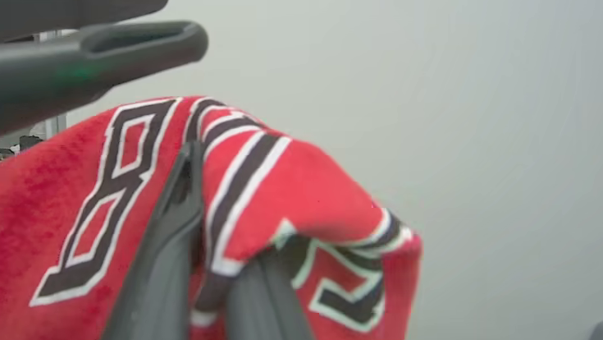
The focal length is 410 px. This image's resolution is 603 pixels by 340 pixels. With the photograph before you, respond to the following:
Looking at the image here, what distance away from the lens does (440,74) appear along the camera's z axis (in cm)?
56.5

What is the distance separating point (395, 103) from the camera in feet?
1.946

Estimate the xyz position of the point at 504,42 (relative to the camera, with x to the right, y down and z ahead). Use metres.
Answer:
(0.243, -0.156, 0.534)

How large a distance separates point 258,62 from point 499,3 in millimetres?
319

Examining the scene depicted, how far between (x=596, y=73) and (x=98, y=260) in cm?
59.4

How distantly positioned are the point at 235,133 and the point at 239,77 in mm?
573

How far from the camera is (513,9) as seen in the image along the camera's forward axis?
51.7 cm

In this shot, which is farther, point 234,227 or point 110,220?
point 110,220

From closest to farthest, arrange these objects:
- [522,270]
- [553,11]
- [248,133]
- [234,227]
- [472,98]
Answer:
1. [234,227]
2. [248,133]
3. [553,11]
4. [472,98]
5. [522,270]

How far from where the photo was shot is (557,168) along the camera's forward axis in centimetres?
57.7

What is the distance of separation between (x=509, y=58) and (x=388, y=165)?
20.3 centimetres

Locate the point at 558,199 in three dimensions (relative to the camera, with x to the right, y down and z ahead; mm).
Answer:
(323, 35, 592)

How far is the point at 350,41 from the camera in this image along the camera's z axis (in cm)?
57.5

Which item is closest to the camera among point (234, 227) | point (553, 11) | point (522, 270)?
point (234, 227)

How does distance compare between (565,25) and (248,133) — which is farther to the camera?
(565,25)

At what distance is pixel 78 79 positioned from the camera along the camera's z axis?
2.82 inches

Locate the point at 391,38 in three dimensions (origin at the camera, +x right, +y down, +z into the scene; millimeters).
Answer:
(119, -177, 562)

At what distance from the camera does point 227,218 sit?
0.069 m

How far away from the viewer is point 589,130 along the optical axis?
55.1 centimetres

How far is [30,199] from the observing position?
0.114m

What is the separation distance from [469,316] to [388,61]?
1.339 ft

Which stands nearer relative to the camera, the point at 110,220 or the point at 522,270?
the point at 110,220
